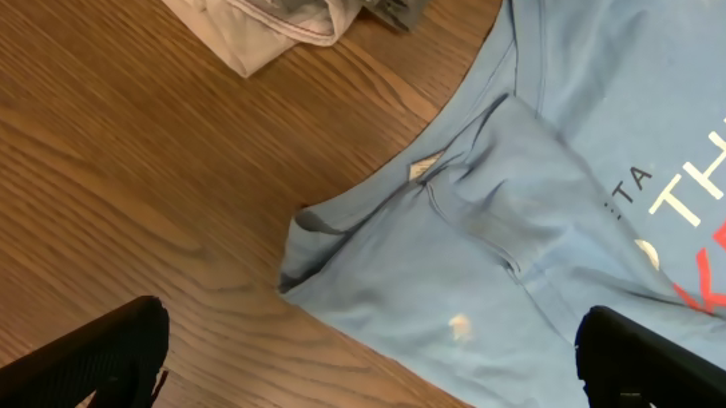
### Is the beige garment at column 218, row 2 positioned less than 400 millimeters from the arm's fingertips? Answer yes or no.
Yes.

